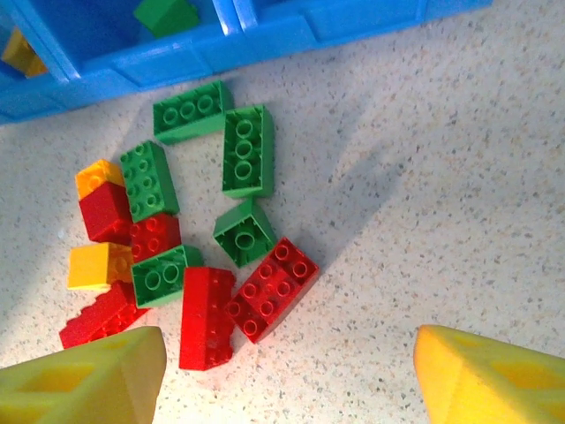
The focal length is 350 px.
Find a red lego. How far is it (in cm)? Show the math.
Pixel: (285, 274)
Edges: (240, 328), (303, 254)
Apparent size = sqrt((303 - 240)^2 + (328 - 254)^2) = 97 px
Actual size ≈ 6.3 cm
Depth = focal length * actual size / apparent size = 350 * 6.3 / 97 = 22.7 cm
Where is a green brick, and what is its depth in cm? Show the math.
Pixel: (150, 189)
Edges: (126, 186), (169, 175)
Apparent size = sqrt((169 - 126)^2 + (186 - 175)^2) = 44 px
Actual size ≈ 3.5 cm
Depth = focal length * actual size / apparent size = 350 * 3.5 / 44 = 27.8 cm
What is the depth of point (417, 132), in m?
0.23
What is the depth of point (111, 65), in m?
0.26
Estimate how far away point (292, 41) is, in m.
0.24
